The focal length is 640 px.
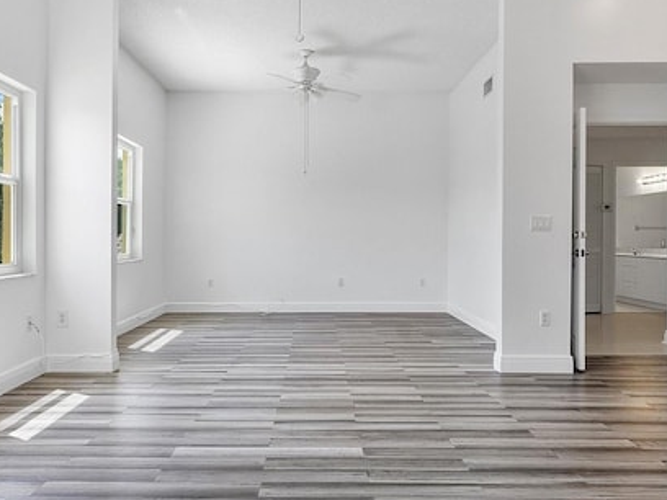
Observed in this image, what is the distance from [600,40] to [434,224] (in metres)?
4.25

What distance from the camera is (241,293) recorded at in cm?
886

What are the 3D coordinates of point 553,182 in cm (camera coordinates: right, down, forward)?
(168, -52, 500)

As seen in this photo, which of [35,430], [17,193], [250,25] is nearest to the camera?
[35,430]

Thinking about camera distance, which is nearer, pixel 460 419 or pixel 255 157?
pixel 460 419

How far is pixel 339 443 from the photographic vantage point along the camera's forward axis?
10.5ft

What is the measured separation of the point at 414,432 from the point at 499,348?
1.87 metres

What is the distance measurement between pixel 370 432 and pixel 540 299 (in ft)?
7.26

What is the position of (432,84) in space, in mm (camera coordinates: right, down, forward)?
(1276, -2152, 8370)

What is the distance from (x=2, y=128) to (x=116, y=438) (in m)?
2.53

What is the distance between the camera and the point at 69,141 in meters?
4.77

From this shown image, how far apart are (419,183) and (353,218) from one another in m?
1.02

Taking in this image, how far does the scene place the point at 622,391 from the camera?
4.44 metres

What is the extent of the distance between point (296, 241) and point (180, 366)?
4.01m

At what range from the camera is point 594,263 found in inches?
374

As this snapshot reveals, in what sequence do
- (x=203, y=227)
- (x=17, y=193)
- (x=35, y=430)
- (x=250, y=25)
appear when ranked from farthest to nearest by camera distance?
(x=203, y=227) > (x=250, y=25) > (x=17, y=193) > (x=35, y=430)

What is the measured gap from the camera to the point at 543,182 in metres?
5.00

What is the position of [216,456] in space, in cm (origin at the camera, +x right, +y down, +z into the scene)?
(-54, 96, 299)

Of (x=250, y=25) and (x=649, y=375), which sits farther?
(x=250, y=25)

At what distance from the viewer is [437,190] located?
8.98 m

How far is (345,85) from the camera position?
838 centimetres

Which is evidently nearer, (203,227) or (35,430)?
(35,430)

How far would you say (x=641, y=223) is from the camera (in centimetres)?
1184
